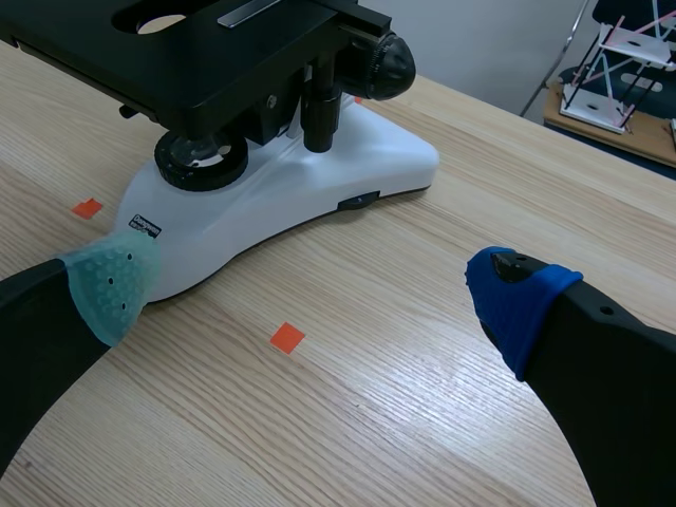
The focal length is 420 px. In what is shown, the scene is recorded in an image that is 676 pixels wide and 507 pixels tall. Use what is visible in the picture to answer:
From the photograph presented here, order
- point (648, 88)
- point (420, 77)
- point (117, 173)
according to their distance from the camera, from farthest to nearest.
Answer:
point (648, 88) > point (420, 77) > point (117, 173)

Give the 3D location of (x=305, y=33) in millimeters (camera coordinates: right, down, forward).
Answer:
(-20, -110, 207)

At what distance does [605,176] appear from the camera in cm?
45.2

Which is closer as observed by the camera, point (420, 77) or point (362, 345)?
point (362, 345)

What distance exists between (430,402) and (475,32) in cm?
129.2

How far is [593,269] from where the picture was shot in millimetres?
375

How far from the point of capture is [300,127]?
0.325 m

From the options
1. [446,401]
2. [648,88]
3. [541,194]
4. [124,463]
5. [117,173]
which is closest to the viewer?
[124,463]

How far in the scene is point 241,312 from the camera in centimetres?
31.7

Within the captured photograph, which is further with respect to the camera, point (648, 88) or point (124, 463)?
point (648, 88)

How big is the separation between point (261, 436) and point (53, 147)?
0.344 m

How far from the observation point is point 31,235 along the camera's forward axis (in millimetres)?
338

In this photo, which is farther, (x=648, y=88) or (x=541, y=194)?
(x=648, y=88)

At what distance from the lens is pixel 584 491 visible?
0.267 m

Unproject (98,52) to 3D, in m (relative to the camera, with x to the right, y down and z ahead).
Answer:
(-0.108, -0.088, 0.179)

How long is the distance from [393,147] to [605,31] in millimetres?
894

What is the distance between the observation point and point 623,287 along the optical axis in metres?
0.367

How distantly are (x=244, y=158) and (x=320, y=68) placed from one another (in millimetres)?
82

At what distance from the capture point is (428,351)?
1.027 ft

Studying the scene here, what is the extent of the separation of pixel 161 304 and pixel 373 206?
20.2 cm

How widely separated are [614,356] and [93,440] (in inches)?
11.55

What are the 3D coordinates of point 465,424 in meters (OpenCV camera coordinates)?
(0.083, 0.120, 0.285)

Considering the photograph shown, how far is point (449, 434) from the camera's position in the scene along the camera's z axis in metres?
0.280
